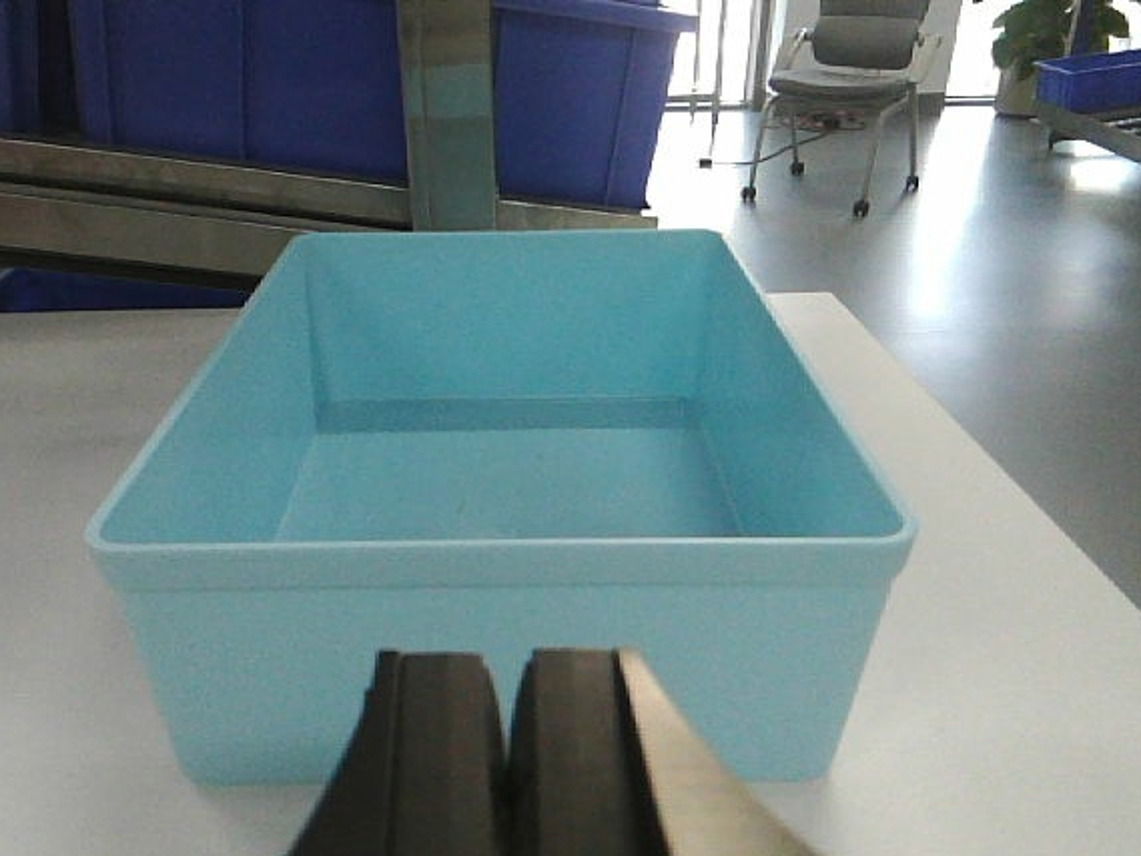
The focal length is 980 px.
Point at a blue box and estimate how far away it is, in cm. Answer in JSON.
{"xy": [434, 450], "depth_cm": 54.7}
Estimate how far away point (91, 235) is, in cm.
74.1
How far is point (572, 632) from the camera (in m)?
0.302
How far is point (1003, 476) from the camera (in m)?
0.520
